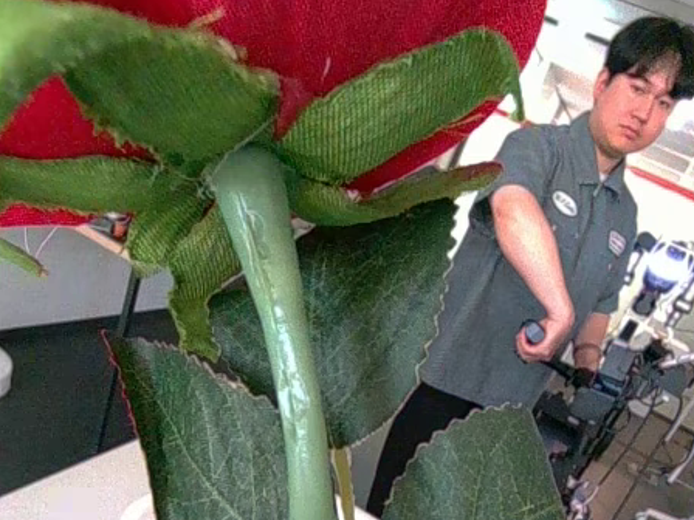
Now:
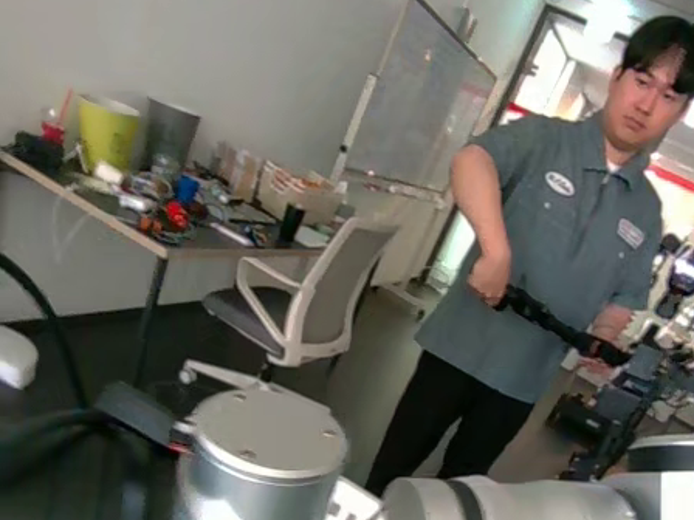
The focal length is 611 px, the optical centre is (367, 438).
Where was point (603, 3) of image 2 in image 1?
[573, 5]
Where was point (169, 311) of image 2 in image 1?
[144, 317]
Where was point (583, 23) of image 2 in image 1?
[554, 25]
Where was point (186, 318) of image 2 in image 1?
[165, 324]
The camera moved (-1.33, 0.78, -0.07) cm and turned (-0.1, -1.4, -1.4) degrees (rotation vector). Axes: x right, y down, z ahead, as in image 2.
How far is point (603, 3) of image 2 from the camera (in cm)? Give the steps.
In image 1: (573, 5)
Lens distortion: too large to triangulate
Estimated depth ≈ 511.3 cm
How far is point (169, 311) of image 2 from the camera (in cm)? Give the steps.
In image 1: (144, 317)
Lens distortion: small
Without the rotation = (144, 317) rotated by (0.1, 1.4, 1.4) degrees = (164, 312)
Parallax in x = 164 − 169 = -5 px, too small to triangulate
Estimated depth ≈ 322.0 cm
